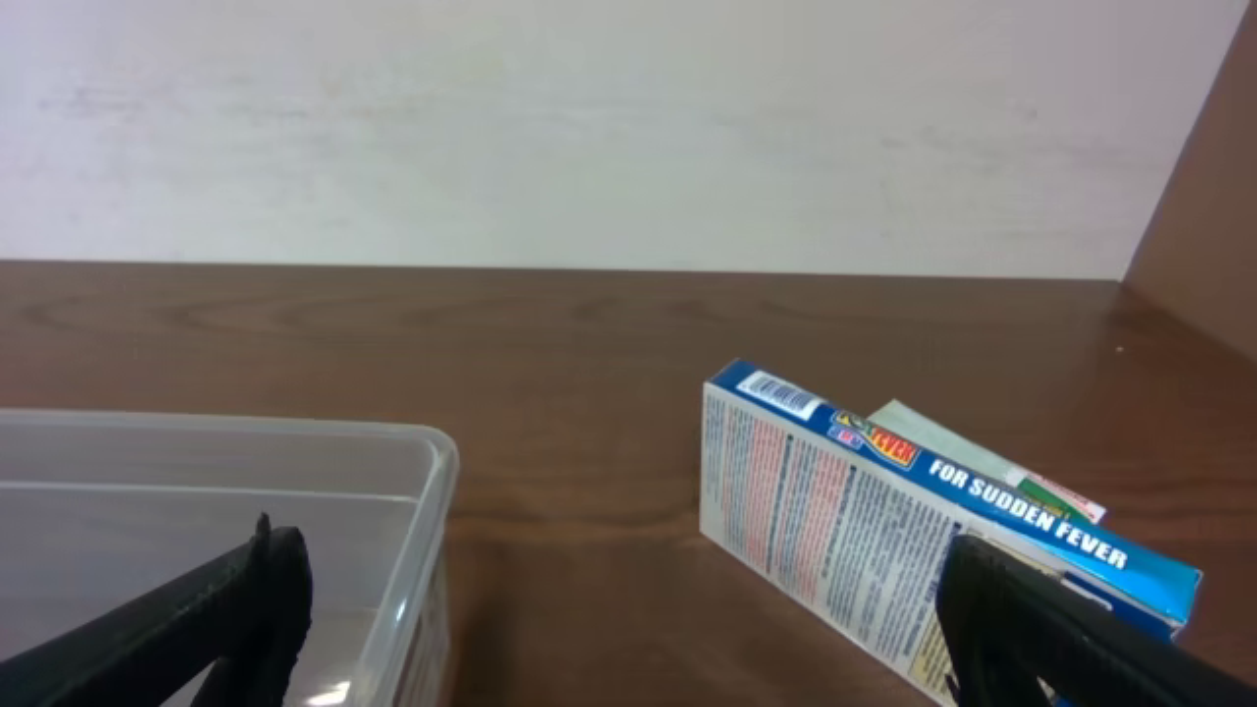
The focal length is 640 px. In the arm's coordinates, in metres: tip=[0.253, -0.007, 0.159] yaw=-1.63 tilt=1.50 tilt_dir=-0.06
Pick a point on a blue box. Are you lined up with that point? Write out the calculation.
Blue box: pixel (924, 531)
Going straight down, the gripper lands: below the image
Error right in the image ≈ 0.105 m
Error up in the image ≈ 0.099 m
Image right, in the arm's axes = (cos(yaw), sin(yaw)) = (cos(-1.63), sin(-1.63)) = (-0.059, -0.998)
Image up, in the arm's axes = (-sin(yaw), cos(yaw)) = (0.998, -0.059)
Move = error right · image right + error up · image up = 0.105 · (-0.059, -0.998) + 0.099 · (0.998, -0.059) = (0.093, -0.111) m
Goal = tip + move = (0.253, -0.007) + (0.093, -0.111) = (0.346, -0.118) m
Length of the move = √(0.093² + (-0.111)²) = 0.145 m
Lined up (within 0.02 m)? 0.145 ≥ 0.02, so no
